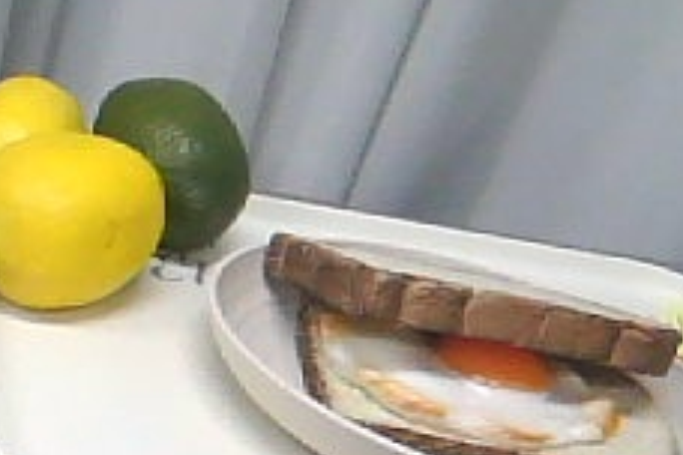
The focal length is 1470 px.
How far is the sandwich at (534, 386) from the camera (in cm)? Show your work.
Actual size ~ 14.2 cm
Edges: (296, 330), (663, 417)
Size in pixels = sqrt((663 - 296)**2 + (417 - 330)**2) = 377 px
Distance = focal length * actual size / size in pixels = 1470 * 14.2 / 377 = 55.4 cm
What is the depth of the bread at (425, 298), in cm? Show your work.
Actual size ~ 15.5 cm
Edges: (263, 263), (676, 354)
Size in pixels = sqrt((676 - 263)**2 + (354 - 263)**2) = 423 px
Distance = focal length * actual size / size in pixels = 1470 * 15.5 / 423 = 53.9 cm
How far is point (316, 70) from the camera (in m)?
0.724
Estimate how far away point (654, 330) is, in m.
0.528
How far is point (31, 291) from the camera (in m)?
0.528
